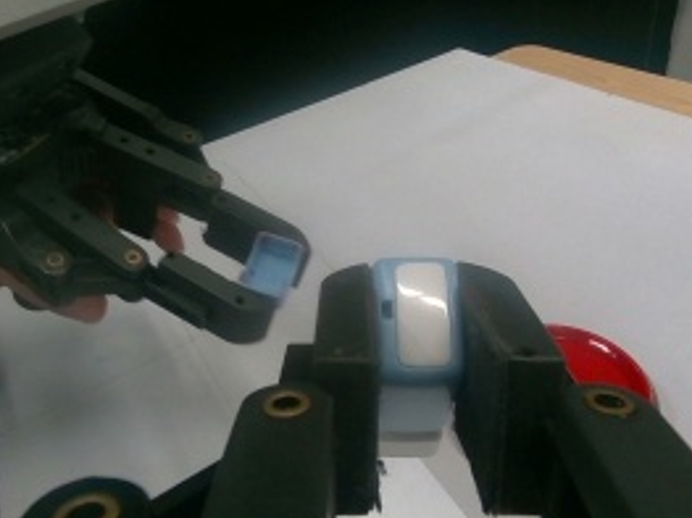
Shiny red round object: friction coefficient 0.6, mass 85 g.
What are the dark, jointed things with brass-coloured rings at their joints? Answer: They are robotic grippers.
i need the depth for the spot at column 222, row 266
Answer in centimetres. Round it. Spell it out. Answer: Thirty-seven centimetres.
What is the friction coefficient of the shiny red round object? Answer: Its friction coefficient is 0.6.
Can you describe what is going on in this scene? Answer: Two dark robotic grippers are working above a white surface, with one holding a light-blue and white object and the other holding a small blue piece. Part of a shiny red round object shows at the right, and some human fingers are visible behind the gripper on the left.
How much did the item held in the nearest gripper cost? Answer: Can't tell from the photo.
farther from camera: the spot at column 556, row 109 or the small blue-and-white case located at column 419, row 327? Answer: The spot at column 556, row 109.
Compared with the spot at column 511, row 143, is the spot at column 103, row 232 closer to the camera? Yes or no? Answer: Yes.
